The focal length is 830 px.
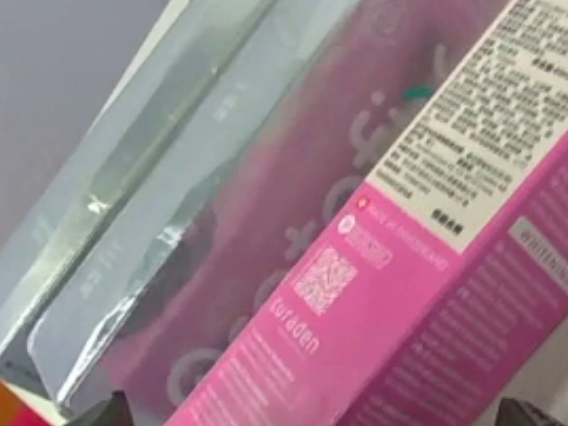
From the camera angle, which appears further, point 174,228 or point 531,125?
point 174,228

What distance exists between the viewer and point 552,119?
0.474ft

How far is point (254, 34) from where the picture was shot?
0.686 ft

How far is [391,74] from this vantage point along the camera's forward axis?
192 millimetres

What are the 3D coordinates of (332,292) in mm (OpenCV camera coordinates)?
(9, 15, 159)

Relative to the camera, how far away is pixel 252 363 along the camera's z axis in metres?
0.164

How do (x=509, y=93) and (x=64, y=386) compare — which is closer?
(x=509, y=93)

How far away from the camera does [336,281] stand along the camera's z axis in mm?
160

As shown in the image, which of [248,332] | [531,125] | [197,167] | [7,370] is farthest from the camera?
[7,370]

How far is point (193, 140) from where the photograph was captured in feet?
0.659

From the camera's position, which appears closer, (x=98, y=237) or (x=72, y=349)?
(x=72, y=349)

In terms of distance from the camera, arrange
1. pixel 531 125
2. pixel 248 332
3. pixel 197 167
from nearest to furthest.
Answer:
pixel 531 125
pixel 248 332
pixel 197 167

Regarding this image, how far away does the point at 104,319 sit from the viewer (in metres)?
0.185

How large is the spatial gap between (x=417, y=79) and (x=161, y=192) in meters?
0.065

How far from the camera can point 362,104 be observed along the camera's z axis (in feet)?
0.625

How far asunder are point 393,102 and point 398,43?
0.013 meters

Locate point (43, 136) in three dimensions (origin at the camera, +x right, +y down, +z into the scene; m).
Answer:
(-0.216, -0.068, 0.768)

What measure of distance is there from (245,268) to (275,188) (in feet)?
0.064

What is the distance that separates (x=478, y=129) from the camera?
0.155 metres

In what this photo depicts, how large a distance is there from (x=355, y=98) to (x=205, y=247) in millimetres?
48

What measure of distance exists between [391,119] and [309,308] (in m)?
0.056

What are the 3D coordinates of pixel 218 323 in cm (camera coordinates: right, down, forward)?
(-1.5, 2.6, 19.0)

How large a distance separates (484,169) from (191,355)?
8.1 cm
